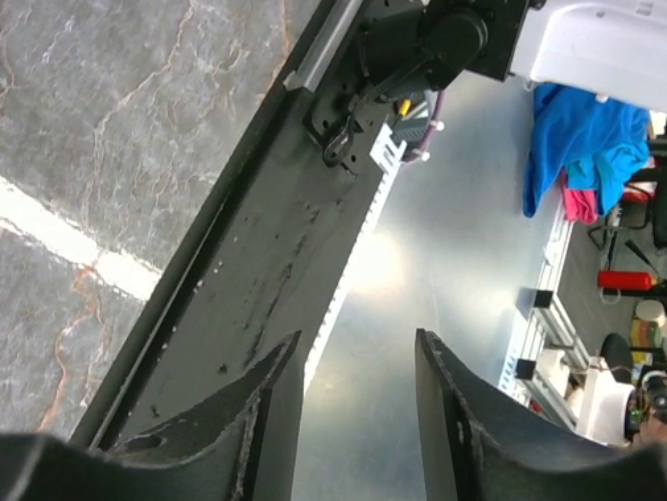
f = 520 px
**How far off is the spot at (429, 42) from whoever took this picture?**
Depth: 36 centimetres.

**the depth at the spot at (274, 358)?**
Looks like 12 centimetres.

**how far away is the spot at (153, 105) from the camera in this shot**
The camera is 31 centimetres from the spot at (153, 105).

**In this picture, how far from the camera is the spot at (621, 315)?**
The spot at (621, 315) sits about 419 centimetres away.

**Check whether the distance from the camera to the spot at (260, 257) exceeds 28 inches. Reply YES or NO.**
NO.

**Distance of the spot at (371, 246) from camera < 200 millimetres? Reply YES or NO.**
NO.

